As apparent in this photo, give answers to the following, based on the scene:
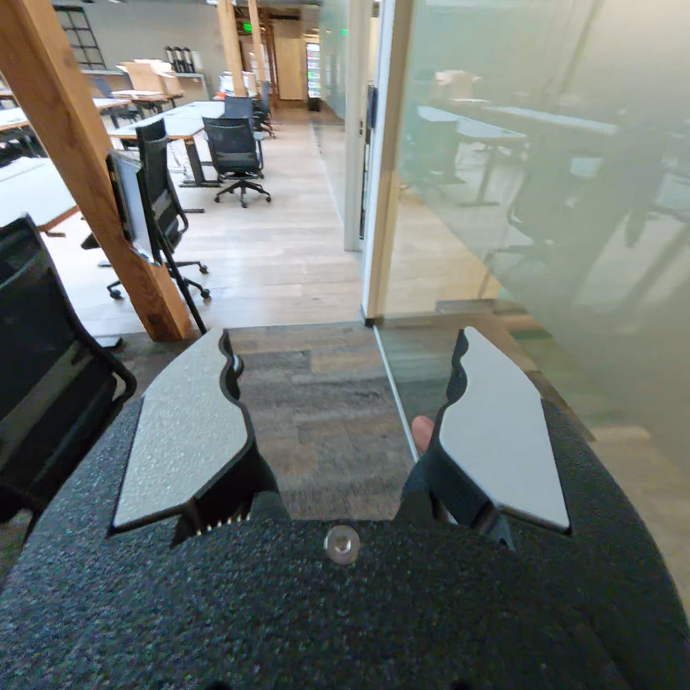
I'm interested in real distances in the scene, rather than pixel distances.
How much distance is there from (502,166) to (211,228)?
10.221ft

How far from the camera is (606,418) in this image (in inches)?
17.04

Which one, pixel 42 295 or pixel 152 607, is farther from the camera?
pixel 42 295

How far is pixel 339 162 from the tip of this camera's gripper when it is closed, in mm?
3403

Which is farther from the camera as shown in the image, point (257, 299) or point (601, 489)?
point (257, 299)

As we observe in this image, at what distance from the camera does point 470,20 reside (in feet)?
2.244

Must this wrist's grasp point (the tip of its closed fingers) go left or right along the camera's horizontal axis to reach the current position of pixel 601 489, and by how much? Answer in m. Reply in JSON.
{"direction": "right", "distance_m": 0.056}

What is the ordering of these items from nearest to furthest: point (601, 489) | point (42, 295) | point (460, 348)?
1. point (601, 489)
2. point (460, 348)
3. point (42, 295)

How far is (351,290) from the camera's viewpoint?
2.248 meters

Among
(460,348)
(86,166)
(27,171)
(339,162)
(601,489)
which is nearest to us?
(601,489)

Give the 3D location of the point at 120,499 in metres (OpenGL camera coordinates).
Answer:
(-0.046, -0.032, -0.059)

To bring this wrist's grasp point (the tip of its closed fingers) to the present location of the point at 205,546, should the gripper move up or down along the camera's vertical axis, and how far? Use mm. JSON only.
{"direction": "down", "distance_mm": 44}

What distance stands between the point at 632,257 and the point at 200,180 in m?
4.839

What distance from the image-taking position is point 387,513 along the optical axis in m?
1.133

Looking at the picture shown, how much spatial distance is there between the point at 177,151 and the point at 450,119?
5270 mm

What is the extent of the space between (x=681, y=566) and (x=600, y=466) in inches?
20.56

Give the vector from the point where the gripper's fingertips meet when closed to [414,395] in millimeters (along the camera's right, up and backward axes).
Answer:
(341, -256, -1276)

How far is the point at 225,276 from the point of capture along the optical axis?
235.8 cm

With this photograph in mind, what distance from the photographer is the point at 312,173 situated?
4.750 meters

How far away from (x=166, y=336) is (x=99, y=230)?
2.102ft

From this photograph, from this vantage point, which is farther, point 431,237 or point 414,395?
point 414,395

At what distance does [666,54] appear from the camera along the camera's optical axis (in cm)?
32.7

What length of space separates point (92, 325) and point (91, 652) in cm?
244.0

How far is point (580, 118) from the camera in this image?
0.433m

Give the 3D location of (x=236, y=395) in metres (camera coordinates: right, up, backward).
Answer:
(-0.039, -0.018, -0.104)

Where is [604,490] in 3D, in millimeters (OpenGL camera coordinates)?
(55, -31, -62)

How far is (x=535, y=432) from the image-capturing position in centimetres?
7.4
